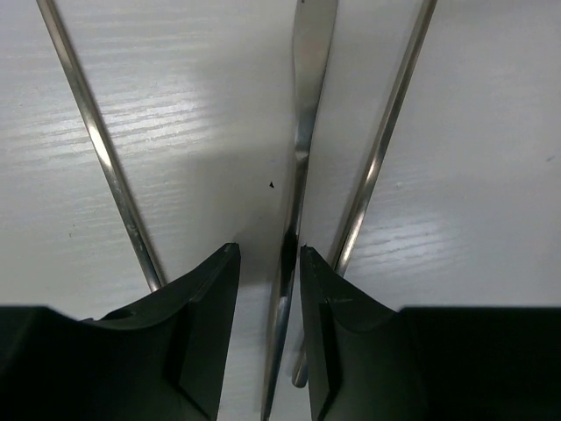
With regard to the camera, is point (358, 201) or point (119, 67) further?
point (358, 201)

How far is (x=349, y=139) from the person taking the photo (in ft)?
0.471

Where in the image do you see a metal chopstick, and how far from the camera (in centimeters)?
[98,149], 13.3 centimeters

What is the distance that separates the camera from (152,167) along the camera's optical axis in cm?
13.8

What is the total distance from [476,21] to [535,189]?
0.267ft

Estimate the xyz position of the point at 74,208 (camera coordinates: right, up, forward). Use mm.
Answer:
(-83, 2, 138)

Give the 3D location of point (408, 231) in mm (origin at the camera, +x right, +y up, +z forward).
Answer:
(59, -8, 159)

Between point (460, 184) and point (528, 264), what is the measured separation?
0.060m

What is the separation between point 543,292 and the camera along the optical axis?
0.178m

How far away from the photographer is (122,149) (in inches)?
5.29

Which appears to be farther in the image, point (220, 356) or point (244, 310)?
point (244, 310)

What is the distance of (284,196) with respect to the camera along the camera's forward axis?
0.147 meters

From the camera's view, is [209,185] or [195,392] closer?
[195,392]

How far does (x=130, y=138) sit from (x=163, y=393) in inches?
3.94

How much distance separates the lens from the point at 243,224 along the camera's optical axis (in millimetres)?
149

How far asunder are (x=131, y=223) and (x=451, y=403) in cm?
13.7

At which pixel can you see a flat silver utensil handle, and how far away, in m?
(304, 132), 0.140 m

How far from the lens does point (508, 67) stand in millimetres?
143

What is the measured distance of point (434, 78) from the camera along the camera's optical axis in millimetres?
140
